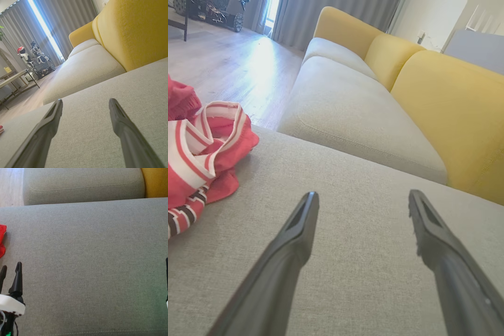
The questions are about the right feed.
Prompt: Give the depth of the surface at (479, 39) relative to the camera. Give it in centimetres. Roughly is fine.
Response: 133 centimetres

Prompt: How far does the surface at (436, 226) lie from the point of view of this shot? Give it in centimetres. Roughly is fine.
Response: 8 centimetres

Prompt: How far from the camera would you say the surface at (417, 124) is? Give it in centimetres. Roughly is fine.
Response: 112 centimetres

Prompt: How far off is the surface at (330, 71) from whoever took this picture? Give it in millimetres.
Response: 1137 millimetres

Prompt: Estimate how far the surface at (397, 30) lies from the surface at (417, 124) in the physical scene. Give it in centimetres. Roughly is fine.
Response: 234 centimetres

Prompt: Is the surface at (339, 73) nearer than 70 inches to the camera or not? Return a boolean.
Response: true

